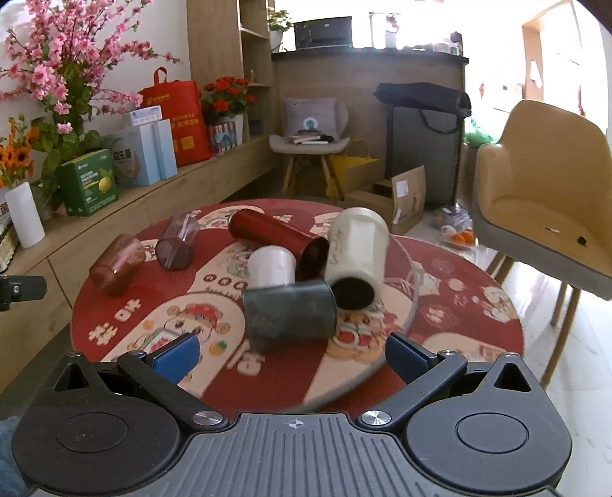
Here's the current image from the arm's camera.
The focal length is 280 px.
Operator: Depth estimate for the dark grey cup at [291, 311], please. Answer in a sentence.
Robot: I'd estimate 28.2 cm.
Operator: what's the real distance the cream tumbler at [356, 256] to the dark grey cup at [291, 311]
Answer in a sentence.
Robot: The distance is about 10.3 cm.
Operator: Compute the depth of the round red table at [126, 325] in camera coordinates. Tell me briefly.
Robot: Estimated at 33.6 cm.
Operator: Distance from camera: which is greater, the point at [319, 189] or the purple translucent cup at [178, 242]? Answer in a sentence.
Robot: The point at [319, 189] is farther.
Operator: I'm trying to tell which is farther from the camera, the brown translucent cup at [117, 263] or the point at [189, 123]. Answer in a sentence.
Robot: The point at [189, 123] is further.
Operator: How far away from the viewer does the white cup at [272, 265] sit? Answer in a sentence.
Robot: It's about 34.1 cm away.
